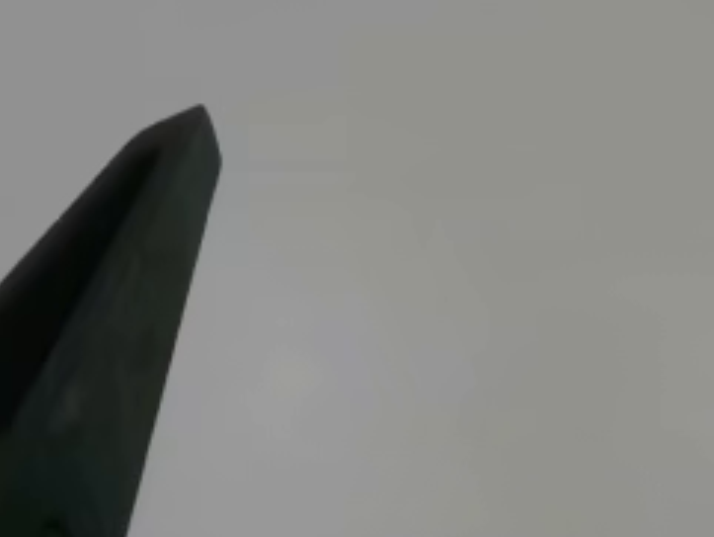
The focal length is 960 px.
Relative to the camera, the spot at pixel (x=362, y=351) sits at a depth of 281 mm.
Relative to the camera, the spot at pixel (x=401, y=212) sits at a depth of 316 mm.
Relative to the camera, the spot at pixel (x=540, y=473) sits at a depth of 248 mm.
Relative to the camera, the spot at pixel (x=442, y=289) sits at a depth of 292 mm.
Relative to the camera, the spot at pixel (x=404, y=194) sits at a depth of 321 mm.
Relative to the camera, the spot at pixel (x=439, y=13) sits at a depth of 389 mm.
